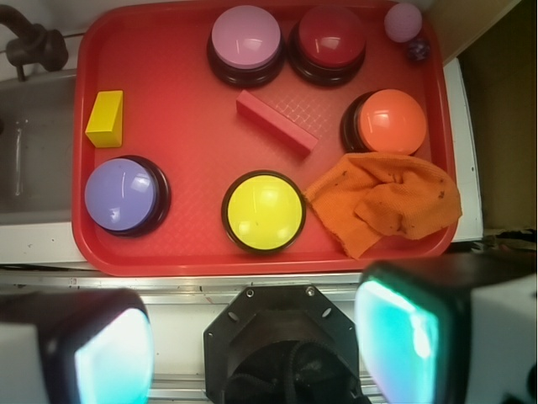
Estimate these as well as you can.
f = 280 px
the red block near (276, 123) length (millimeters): 93
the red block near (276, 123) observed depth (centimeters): 28.2
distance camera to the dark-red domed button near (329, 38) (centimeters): 28.5
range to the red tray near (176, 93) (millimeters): 315
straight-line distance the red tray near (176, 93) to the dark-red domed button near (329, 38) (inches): 7.0
